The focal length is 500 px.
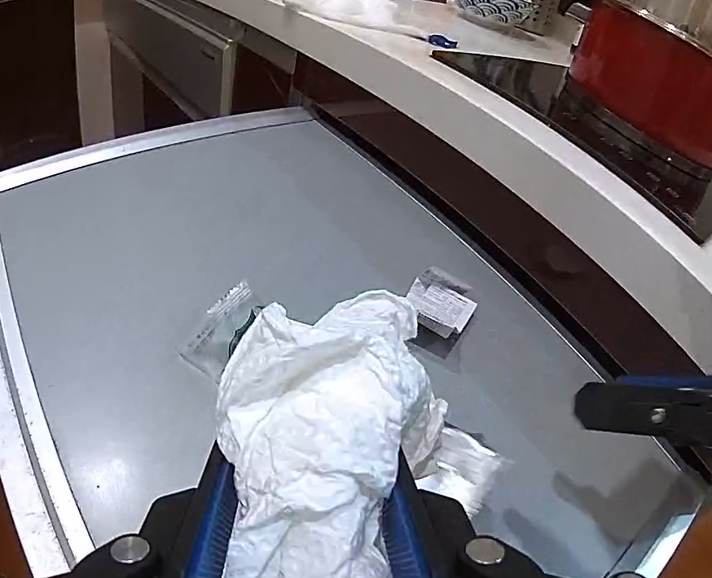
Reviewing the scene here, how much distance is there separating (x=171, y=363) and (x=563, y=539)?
0.821ft

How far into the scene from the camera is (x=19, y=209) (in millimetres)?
343

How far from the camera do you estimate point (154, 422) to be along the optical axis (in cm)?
24.4

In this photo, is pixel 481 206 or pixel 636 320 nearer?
pixel 636 320

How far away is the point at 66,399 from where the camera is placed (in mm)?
239

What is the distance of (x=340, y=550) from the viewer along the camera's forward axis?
0.088 metres

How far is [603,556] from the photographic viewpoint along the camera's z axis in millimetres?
238

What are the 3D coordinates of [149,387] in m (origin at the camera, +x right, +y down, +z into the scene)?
(-0.115, 0.054, 0.258)

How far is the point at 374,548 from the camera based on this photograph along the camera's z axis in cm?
9.6

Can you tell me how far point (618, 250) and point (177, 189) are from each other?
1.118 ft

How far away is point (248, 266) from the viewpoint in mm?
346

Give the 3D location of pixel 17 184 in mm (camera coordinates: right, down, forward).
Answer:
(-295, -101, 363)

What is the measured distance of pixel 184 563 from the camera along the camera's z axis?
6.8 centimetres

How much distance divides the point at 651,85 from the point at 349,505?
1.461 feet

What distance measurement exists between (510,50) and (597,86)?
0.207m

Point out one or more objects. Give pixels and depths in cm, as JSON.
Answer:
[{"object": "crumpled white tissue", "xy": [323, 450], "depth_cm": 9.5}, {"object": "grey table", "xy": [115, 247], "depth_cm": 33.2}, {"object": "white counter", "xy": [468, 91], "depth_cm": 37.4}, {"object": "red pot", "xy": [669, 77], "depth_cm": 35.0}]

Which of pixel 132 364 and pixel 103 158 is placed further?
pixel 103 158

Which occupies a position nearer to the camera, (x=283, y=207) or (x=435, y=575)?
(x=435, y=575)
